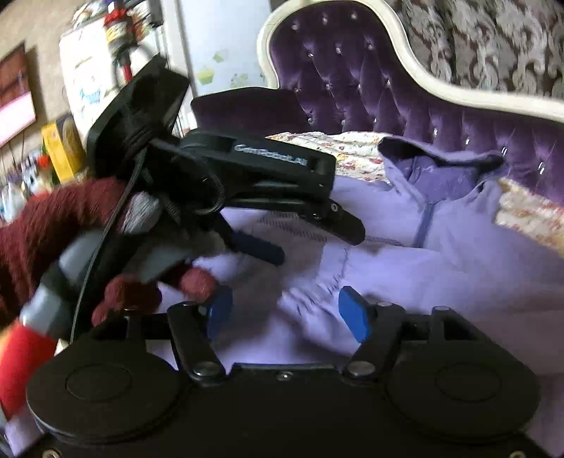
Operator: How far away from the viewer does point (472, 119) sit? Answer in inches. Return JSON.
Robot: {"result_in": 17.2}
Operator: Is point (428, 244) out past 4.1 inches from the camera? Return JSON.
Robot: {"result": true}
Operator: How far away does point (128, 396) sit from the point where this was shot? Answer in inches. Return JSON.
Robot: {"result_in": 1.6}
